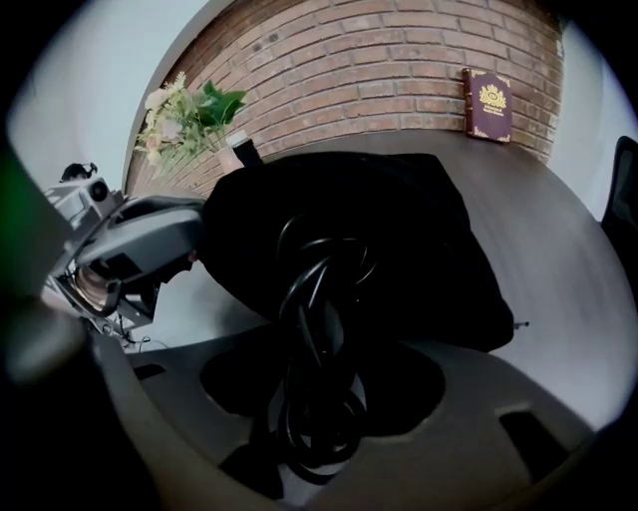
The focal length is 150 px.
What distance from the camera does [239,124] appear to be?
0.518 metres

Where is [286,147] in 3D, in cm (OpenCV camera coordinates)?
(-15.1, -45.2, 58.0)

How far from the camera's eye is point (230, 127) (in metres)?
0.533

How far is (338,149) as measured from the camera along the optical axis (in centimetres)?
39.7

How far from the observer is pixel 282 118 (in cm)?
47.9

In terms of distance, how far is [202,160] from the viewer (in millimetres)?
712

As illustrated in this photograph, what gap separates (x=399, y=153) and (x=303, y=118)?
1.370 feet

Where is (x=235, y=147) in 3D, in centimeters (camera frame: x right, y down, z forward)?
(-30.2, -36.5, 43.2)

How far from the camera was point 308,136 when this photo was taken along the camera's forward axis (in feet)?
1.713

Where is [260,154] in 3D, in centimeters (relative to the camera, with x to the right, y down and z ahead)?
(-29.2, -46.4, 63.0)

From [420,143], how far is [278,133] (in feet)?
1.778

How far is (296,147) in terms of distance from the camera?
0.569 meters

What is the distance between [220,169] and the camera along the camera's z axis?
0.744m

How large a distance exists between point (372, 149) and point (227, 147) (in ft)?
1.200

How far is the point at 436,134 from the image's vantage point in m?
0.332
